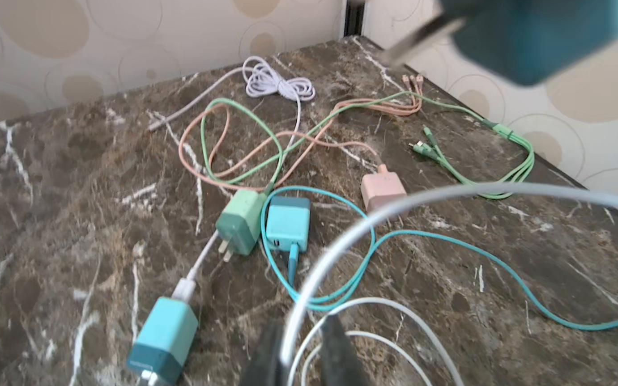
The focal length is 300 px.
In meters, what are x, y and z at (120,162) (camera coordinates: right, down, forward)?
(-0.240, -0.037, 0.374)

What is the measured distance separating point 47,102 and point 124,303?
1.381 ft

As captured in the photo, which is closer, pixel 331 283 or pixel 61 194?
pixel 331 283

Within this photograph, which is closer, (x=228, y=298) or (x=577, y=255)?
(x=228, y=298)

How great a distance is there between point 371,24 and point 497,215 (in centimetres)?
46.8

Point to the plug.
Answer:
(571,11)

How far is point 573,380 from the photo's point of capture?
245mm

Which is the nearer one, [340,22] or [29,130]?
[29,130]

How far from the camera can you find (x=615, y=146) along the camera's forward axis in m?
0.354

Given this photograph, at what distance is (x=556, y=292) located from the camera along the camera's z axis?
0.939ft

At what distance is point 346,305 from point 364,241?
0.214ft

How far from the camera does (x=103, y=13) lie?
1.443 feet

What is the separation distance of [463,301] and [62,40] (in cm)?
62.7

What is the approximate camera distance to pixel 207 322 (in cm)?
26.3

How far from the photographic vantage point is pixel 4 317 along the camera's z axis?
0.261 meters

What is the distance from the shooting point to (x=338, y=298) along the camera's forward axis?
0.277 m

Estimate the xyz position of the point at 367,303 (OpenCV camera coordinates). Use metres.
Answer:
(0.051, 0.090, 0.276)

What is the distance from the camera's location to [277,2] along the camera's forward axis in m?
0.557
